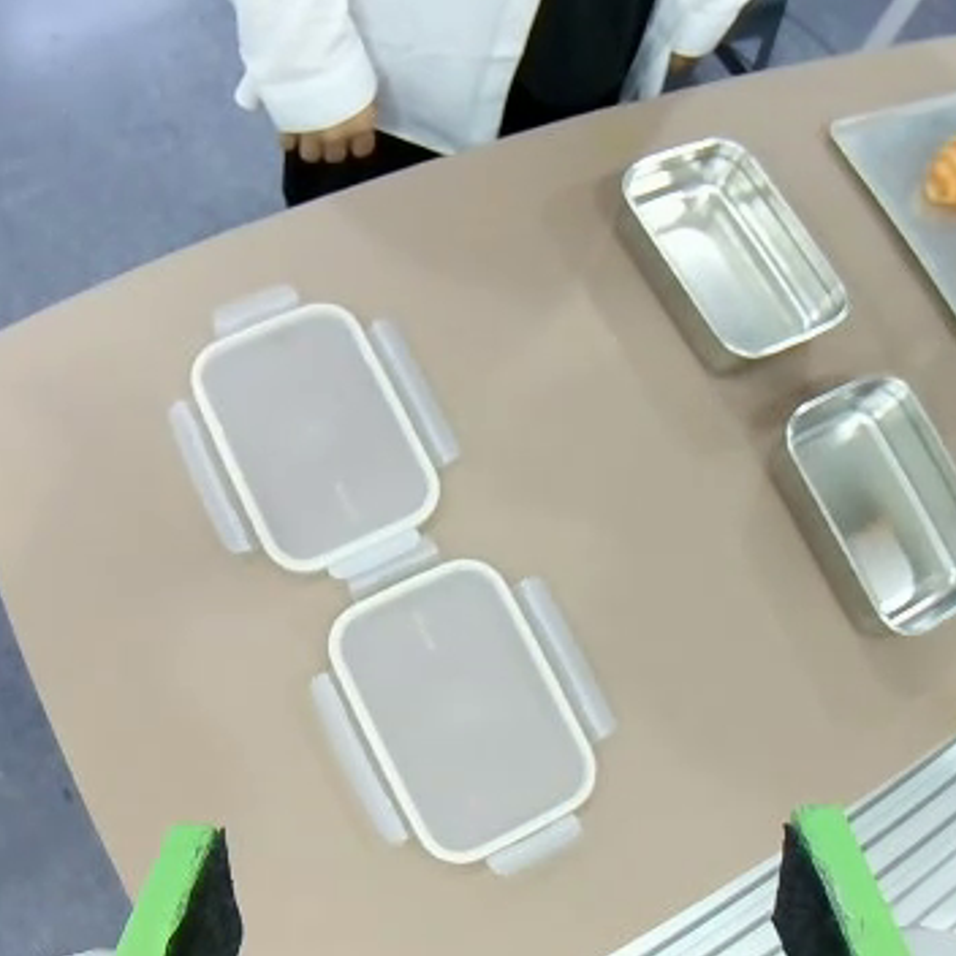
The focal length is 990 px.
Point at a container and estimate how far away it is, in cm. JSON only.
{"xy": [721, 248], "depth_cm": 78.0}
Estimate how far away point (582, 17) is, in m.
0.776
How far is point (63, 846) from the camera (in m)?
1.396
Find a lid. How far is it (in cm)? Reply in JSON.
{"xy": [473, 737], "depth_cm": 64.9}
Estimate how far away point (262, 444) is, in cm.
67.3
